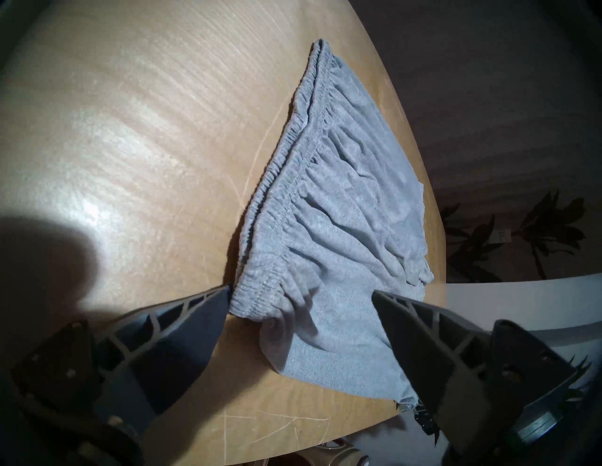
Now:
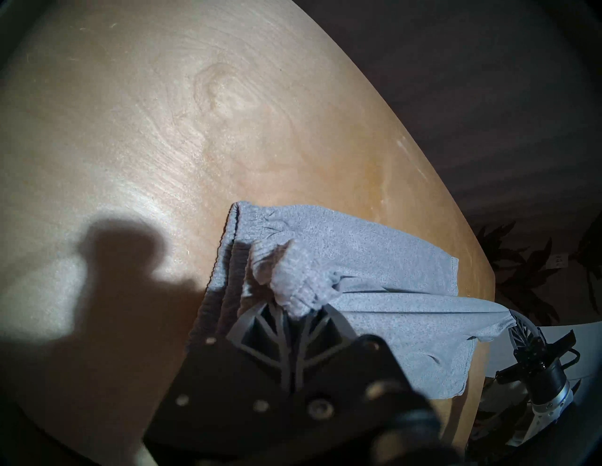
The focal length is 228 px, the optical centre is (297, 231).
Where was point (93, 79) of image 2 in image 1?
out of view
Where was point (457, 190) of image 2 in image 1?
hidden
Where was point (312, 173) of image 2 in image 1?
[346, 52]
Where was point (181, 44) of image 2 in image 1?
out of view
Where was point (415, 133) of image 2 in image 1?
hidden
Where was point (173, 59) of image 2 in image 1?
out of view
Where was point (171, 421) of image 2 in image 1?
on the gripper
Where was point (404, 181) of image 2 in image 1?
[391, 100]
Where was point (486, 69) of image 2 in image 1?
[445, 60]
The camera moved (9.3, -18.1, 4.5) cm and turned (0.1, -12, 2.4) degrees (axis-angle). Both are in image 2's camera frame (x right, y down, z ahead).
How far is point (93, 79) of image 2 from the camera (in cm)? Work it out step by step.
Match in image 1: out of view, so can't triangulate
Estimated depth ~ 10.4 cm
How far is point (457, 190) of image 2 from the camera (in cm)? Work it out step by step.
Match in image 1: hidden, so can't triangulate
Estimated depth ~ 110.5 cm
